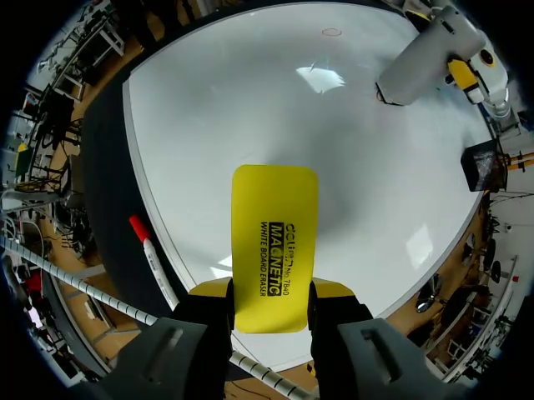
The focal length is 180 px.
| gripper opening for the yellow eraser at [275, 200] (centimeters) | 4.5 |
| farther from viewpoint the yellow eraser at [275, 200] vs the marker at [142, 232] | marker |
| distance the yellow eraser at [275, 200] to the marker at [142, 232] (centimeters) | 18.9 |
